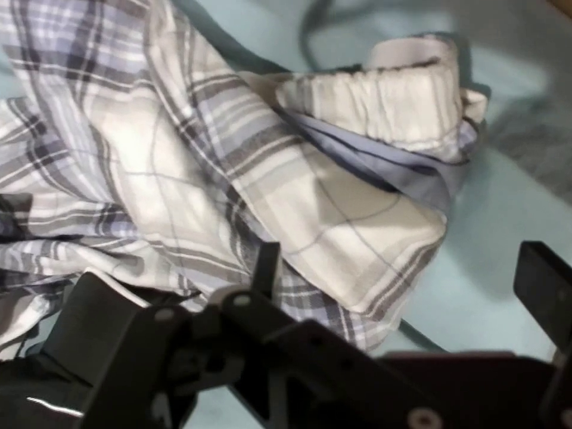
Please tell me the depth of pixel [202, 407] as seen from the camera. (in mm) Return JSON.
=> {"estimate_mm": 363}
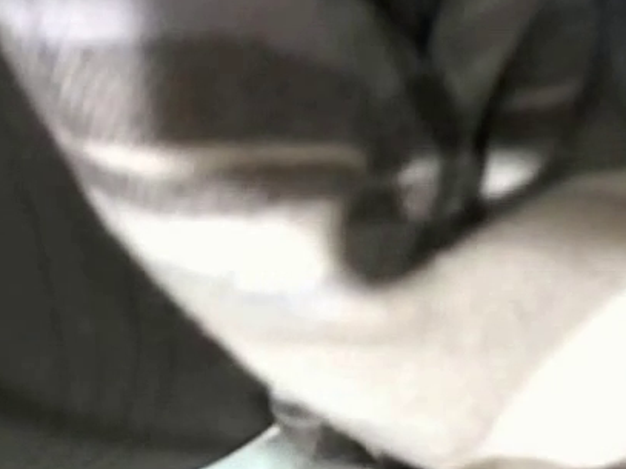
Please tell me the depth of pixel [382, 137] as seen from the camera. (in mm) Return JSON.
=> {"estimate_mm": 118}
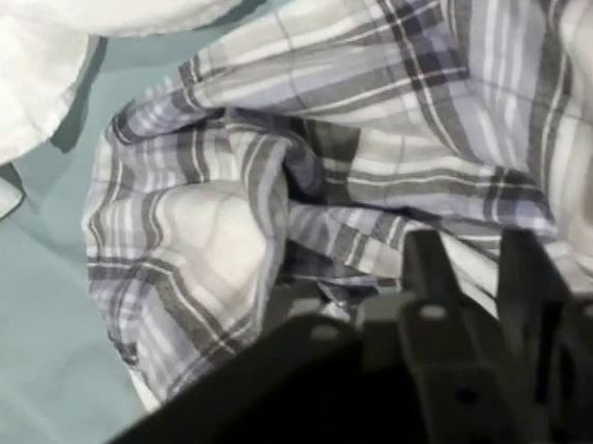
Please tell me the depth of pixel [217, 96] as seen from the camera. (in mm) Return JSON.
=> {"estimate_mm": 339}
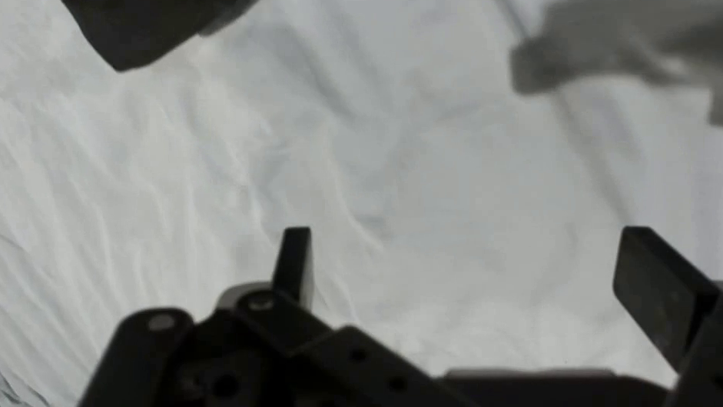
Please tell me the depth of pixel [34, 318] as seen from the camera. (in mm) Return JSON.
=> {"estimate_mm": 776}
